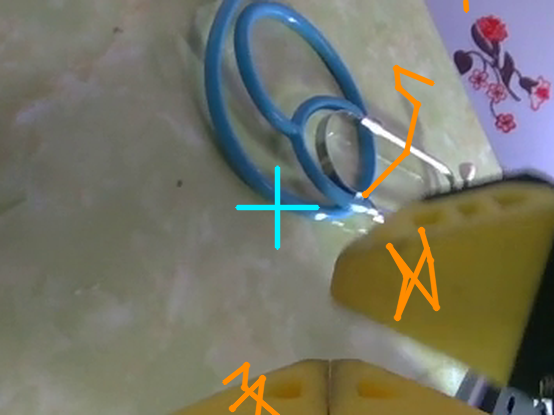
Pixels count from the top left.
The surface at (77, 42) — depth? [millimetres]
about 251mm

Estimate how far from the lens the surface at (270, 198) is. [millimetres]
about 305mm

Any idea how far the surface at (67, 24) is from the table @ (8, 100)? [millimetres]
about 46mm

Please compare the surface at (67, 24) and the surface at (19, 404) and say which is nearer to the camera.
the surface at (19, 404)

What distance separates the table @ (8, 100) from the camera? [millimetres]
about 225mm

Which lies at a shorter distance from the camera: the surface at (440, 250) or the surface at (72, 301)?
the surface at (440, 250)

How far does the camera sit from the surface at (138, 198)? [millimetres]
about 254mm

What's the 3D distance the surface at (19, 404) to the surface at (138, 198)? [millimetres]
about 87mm

